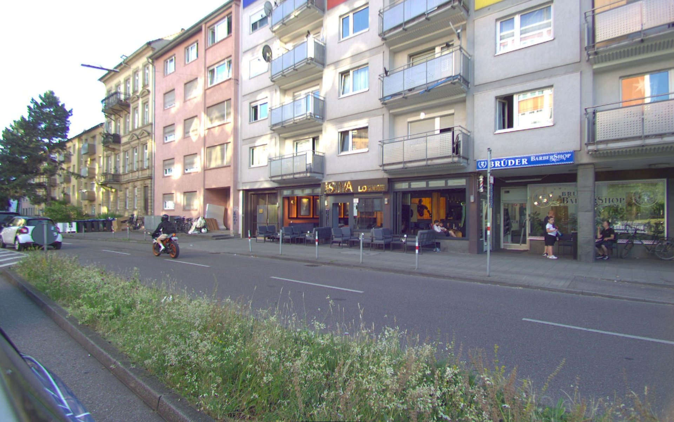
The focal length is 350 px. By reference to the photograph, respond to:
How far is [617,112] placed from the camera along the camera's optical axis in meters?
9.96

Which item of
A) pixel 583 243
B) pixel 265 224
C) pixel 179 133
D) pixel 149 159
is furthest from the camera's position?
pixel 149 159

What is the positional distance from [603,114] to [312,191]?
12655 millimetres

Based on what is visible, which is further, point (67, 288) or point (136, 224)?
point (136, 224)

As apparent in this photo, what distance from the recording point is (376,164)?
1615cm

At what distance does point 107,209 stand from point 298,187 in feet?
103

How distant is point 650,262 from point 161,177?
32.3 meters

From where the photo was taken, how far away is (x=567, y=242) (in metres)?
13.6

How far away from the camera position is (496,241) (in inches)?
601

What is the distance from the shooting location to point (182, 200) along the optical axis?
2840cm

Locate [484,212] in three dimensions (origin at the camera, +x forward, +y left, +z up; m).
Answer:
(14.34, -6.28, -0.12)

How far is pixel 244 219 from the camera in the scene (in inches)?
906

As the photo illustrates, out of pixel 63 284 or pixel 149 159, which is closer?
pixel 63 284

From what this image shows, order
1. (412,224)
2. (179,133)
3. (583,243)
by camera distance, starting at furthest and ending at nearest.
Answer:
(179,133) > (412,224) > (583,243)

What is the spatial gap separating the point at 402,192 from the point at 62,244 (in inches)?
617

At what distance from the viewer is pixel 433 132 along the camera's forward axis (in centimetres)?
1506

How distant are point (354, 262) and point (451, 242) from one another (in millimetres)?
4611

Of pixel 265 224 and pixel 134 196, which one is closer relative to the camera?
pixel 265 224

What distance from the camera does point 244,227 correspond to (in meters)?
23.1

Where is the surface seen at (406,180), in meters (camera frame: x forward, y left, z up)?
(15.33, -3.27, 1.25)

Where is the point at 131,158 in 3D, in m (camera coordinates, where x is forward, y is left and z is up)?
(34.79, 19.91, 4.91)

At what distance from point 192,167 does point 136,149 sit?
34.0 feet

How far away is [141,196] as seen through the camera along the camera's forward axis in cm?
3331
